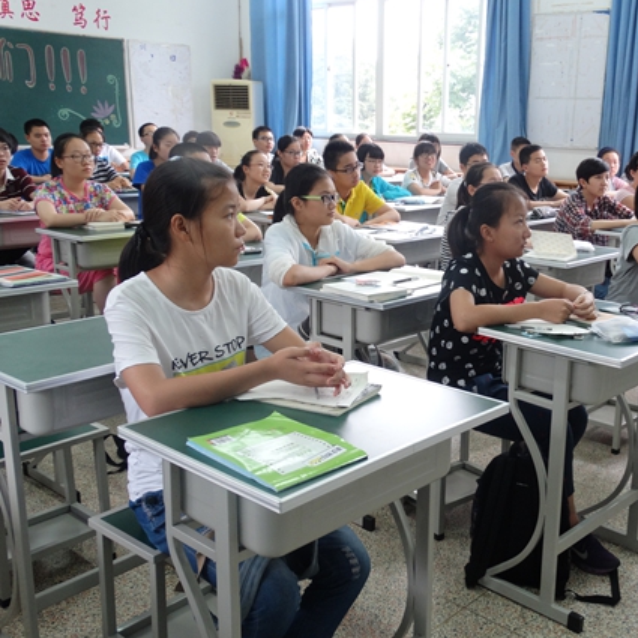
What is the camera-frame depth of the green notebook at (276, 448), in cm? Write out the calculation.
Edge pixels: (186, 441), (366, 457)
True size across the view ≈ 29.0 cm
Size in pixels = √((366 − 186)² + (457 − 441)²) = 181 px
Focal length ≈ 770 px
Distance from the camera = focal length × true size / size in pixels = 770 × 29.0 / 181 = 123.4 cm
